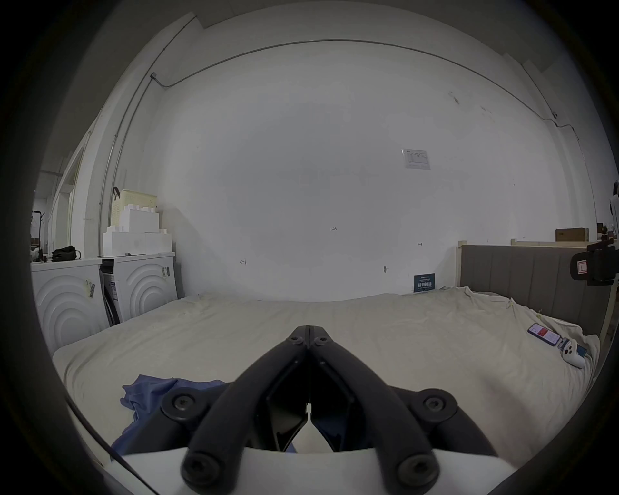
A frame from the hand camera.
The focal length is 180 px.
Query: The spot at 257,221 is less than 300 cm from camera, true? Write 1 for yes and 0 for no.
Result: 1
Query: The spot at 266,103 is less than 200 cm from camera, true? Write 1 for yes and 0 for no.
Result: 1
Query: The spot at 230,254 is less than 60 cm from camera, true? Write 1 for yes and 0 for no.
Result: 0
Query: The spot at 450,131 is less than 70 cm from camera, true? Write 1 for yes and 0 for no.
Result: 0
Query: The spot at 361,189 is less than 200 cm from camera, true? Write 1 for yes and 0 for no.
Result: 1
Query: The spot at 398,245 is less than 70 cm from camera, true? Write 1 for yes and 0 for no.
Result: 0
